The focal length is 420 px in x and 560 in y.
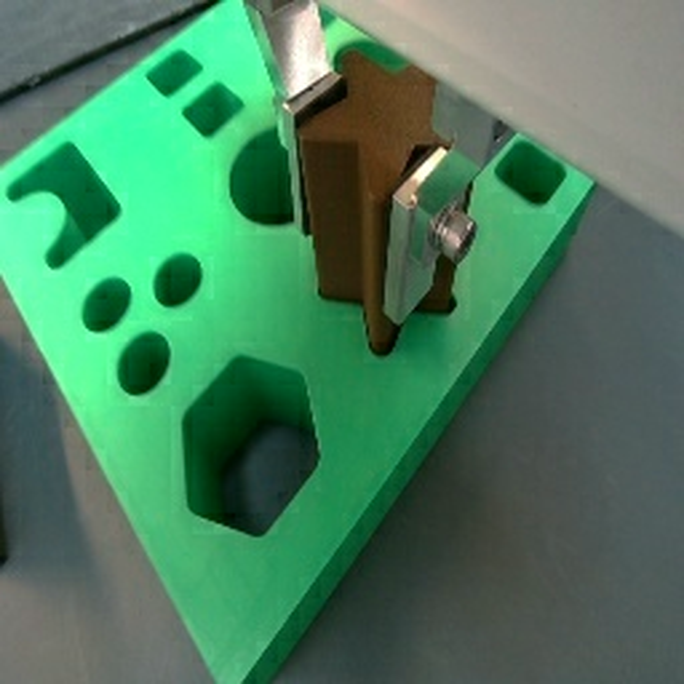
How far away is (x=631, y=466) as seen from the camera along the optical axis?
0.18 m

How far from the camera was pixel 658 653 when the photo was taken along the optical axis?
156mm

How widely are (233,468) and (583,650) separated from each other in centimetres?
15.3

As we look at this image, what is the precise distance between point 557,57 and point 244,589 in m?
0.12

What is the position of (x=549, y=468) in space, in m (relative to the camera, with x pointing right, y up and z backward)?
(0.096, -0.043, -0.185)

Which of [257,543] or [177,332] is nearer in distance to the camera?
[257,543]

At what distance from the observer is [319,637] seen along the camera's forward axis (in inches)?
6.51

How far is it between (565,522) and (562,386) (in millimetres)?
50

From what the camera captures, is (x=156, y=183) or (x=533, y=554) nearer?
(x=533, y=554)

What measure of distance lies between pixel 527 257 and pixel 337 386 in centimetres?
9.1

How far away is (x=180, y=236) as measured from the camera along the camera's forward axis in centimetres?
18.6

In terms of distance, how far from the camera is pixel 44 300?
17.7 cm

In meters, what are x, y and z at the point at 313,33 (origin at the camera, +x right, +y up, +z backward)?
(-0.006, 0.071, -0.127)

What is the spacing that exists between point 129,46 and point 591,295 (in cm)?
37.0

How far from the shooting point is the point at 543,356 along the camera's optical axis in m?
0.21

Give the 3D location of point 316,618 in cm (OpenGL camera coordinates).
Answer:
(-0.7, -8.4, -16.8)

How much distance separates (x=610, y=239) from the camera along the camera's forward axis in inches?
9.12

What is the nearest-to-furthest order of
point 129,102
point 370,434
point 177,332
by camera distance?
point 370,434 < point 177,332 < point 129,102

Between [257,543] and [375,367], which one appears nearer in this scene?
[257,543]

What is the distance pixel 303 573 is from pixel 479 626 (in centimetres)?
8.2

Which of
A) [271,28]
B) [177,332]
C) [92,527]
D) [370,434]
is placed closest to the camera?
[271,28]

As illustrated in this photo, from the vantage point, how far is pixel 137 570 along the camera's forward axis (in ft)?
0.59

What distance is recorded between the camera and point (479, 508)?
180 mm
